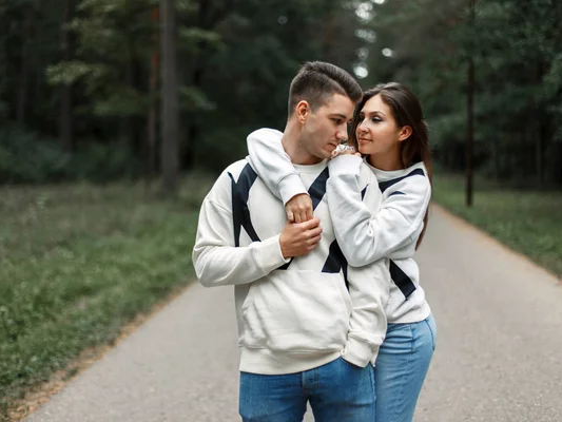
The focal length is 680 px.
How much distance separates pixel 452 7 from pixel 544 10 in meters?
14.4

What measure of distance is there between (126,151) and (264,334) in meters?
32.8

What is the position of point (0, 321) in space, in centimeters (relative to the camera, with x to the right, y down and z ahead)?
(-280, 110, 681)

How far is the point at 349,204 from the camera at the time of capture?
6.92 feet

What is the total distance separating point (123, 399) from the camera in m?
4.95

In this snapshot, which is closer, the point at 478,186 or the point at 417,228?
the point at 417,228

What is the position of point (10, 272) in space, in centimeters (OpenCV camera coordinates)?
(-351, 80, 884)

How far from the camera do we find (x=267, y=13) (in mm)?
34782

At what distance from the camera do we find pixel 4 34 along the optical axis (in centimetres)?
2565

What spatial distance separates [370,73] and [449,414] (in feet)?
135

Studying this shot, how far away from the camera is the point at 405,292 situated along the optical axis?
7.73ft

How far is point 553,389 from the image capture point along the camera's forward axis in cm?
486

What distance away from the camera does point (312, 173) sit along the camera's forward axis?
226cm

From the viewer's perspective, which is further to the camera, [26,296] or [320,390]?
[26,296]

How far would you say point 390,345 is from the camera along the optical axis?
7.73 feet

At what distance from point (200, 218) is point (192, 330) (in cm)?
496

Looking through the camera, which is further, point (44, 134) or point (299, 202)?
point (44, 134)

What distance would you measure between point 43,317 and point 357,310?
5.93 metres

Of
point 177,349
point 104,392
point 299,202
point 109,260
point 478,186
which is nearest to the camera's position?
point 299,202

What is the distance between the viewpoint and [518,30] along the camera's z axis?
16480 mm

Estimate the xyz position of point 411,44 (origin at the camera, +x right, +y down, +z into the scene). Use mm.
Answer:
(6276, -7971, 32714)

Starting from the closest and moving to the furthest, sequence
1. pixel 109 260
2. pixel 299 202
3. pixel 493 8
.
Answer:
pixel 299 202, pixel 109 260, pixel 493 8

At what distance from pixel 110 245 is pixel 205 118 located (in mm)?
26577
